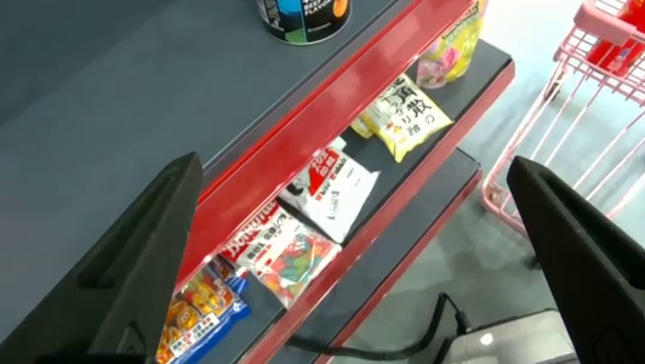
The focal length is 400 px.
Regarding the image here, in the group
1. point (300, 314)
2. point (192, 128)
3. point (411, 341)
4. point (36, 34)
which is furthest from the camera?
point (411, 341)

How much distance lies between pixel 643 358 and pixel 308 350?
958 mm

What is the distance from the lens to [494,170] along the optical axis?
3.557ft

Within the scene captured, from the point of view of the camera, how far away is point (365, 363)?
1.014 m

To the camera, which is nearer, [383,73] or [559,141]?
[383,73]

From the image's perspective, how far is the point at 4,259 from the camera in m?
0.243

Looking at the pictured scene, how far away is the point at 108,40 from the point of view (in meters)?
0.313

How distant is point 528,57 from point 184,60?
138.6 centimetres

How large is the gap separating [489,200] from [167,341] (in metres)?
0.857

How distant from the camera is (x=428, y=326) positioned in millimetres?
1053

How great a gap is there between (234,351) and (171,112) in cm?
43.9

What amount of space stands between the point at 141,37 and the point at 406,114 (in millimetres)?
500

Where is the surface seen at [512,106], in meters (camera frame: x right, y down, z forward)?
(0.621, -0.246, 1.286)

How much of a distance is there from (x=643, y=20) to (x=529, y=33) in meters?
0.946

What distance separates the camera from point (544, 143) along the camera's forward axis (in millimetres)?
1210

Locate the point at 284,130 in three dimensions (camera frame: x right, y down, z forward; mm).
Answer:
(-25, -34, 267)

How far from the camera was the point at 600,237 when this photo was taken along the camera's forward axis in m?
0.092

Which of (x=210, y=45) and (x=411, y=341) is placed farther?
(x=411, y=341)

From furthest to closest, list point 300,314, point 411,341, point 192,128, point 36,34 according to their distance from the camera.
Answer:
point 411,341 → point 300,314 → point 36,34 → point 192,128

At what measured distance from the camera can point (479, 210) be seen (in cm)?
116.6

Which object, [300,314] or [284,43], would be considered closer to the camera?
[284,43]

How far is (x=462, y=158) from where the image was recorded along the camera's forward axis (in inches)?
44.60

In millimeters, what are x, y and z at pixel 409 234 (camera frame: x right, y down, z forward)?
(234, 142, 1058)
